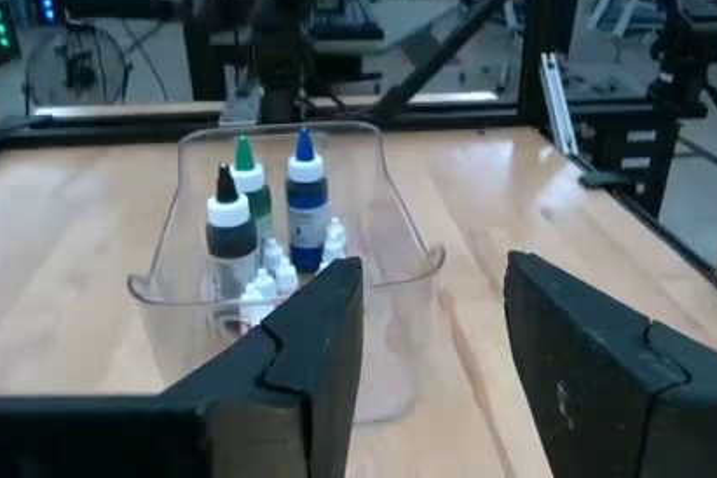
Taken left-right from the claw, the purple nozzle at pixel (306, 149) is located 6cm left.
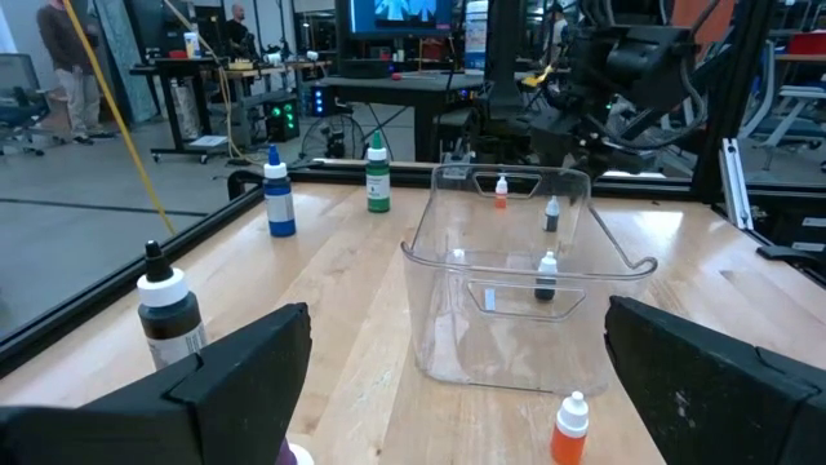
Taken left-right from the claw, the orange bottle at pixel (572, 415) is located 8cm right.
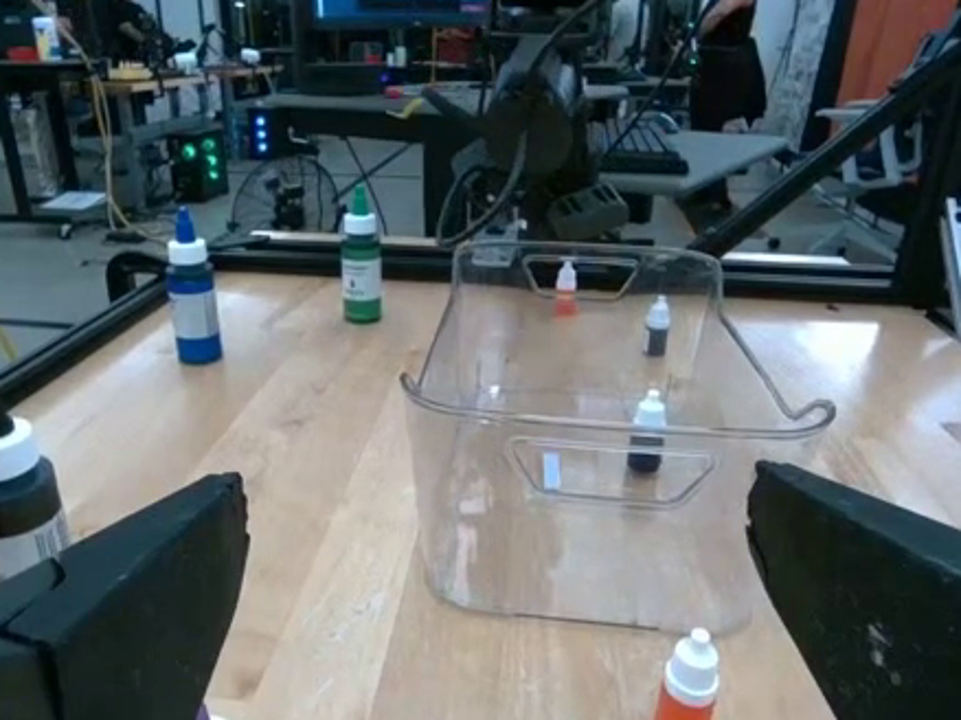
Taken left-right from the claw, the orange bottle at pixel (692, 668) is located 8cm right.
